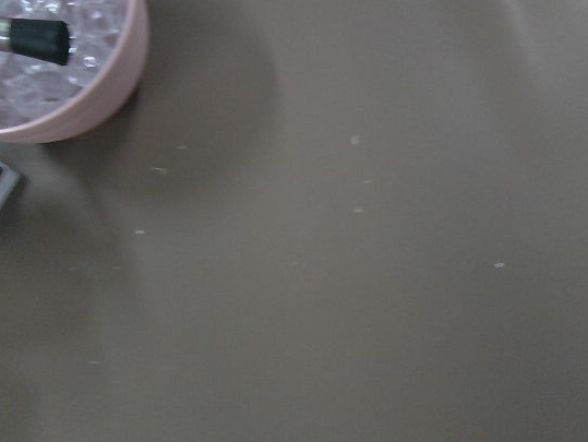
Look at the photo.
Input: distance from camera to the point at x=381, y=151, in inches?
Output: 17 inches.
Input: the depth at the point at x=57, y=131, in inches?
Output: Its depth is about 16 inches.
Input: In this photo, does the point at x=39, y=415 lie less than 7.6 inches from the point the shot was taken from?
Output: No
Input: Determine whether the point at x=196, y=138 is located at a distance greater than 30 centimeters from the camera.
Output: Yes
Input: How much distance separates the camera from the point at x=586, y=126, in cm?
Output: That's 40 centimeters.
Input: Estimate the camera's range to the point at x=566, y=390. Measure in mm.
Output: Looks like 367 millimeters.
